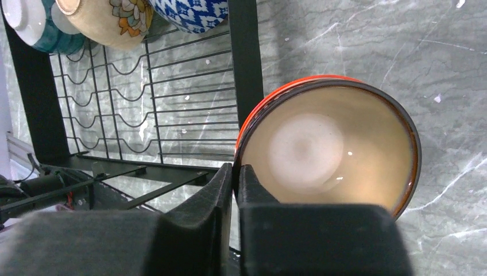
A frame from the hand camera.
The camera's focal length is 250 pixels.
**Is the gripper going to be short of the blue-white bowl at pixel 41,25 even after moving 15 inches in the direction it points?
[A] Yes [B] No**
B

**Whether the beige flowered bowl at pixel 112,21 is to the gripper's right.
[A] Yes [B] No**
B

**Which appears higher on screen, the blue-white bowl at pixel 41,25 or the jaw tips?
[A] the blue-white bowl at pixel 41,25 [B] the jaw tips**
A

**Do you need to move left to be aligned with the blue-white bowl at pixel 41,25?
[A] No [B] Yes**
B

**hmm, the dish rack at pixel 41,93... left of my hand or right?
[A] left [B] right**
A

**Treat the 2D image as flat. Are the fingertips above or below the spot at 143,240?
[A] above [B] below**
A

